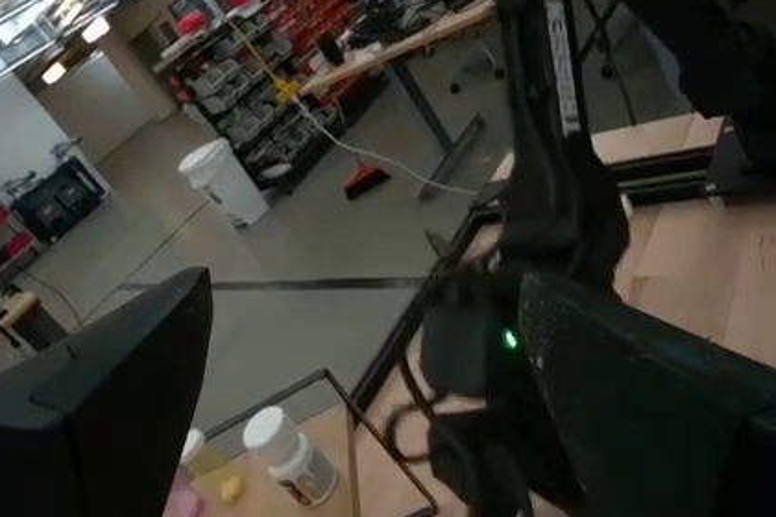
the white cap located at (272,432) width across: 4 cm
